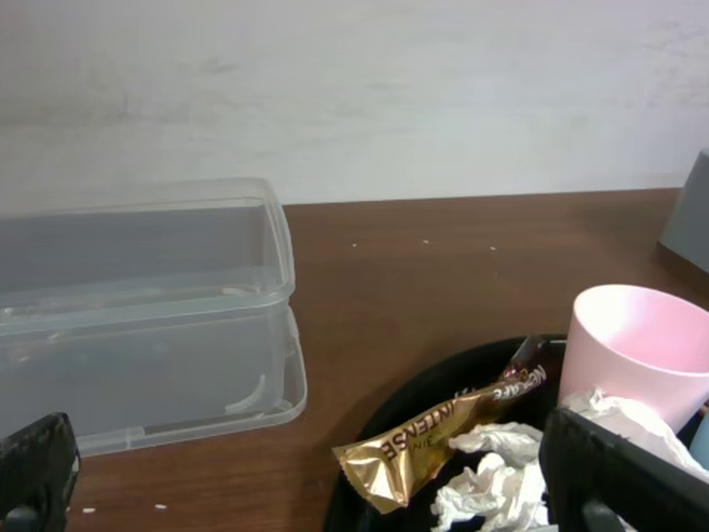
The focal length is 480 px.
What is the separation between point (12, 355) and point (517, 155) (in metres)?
0.593

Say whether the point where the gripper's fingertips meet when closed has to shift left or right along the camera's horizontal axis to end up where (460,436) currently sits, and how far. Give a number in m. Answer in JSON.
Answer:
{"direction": "right", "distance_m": 0.069}

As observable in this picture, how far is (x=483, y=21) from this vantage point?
0.552 metres

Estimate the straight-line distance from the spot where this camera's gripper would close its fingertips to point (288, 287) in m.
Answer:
0.168

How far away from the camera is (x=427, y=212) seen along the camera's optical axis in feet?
2.001

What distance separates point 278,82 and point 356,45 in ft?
0.319

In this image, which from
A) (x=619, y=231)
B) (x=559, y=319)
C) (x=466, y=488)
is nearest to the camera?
(x=466, y=488)

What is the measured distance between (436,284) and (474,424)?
19.4 cm

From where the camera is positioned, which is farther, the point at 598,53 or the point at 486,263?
the point at 598,53

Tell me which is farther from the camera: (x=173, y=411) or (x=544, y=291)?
(x=544, y=291)

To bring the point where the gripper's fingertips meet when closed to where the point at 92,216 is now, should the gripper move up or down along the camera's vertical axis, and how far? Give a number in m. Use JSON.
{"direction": "up", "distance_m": 0.075}

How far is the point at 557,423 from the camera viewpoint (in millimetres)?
93

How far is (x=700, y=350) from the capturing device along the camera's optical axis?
28.1 cm

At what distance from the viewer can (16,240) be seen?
376 millimetres

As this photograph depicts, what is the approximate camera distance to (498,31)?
56.0cm

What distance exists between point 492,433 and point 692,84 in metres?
0.589

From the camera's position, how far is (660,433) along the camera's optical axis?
24.9 centimetres

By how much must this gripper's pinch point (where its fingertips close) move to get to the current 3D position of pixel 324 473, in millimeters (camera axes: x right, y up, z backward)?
(-9, -88, -186)

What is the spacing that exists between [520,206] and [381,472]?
18.62 inches

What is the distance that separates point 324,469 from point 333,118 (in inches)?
16.47

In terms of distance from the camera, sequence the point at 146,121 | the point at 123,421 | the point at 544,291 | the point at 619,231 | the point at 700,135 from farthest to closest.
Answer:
the point at 700,135, the point at 619,231, the point at 146,121, the point at 544,291, the point at 123,421

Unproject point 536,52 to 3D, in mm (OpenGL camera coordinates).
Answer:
(212, 250, -579)

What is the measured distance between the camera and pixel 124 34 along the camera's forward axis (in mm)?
495

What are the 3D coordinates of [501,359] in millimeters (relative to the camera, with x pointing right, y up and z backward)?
(105, -67, -354)

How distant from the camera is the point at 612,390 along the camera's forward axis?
26.2 centimetres

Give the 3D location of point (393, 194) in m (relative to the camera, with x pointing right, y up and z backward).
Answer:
(0.050, 0.094, -0.640)

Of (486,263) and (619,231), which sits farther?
(619,231)
